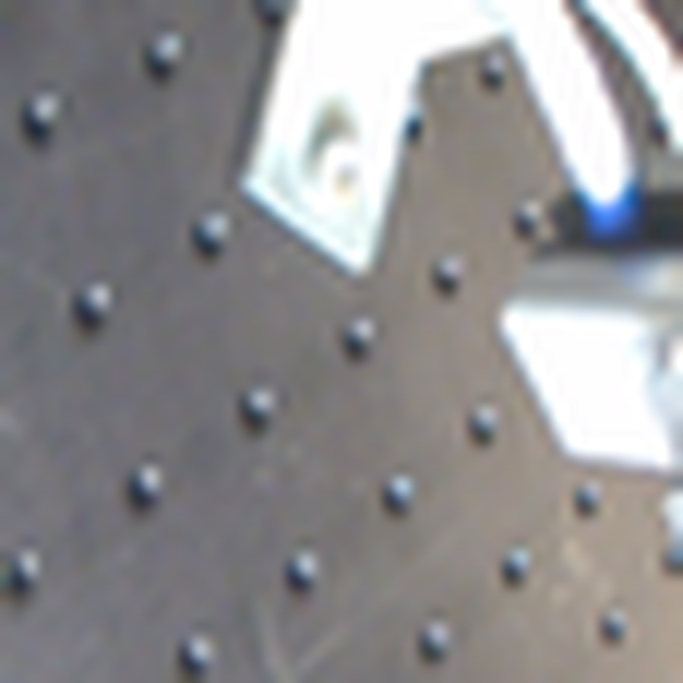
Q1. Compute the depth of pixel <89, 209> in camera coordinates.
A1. The camera is 204 mm from pixel <89, 209>.

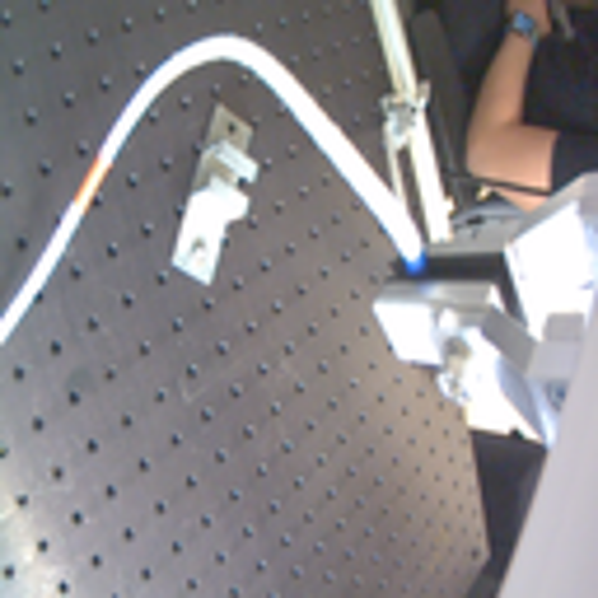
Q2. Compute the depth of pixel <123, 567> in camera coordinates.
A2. The camera is 284 mm from pixel <123, 567>.

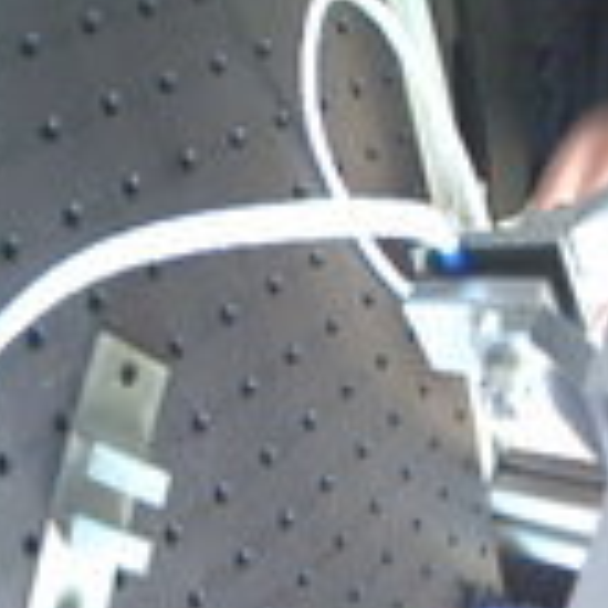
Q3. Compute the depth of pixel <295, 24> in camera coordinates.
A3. The camera is 257 mm from pixel <295, 24>.

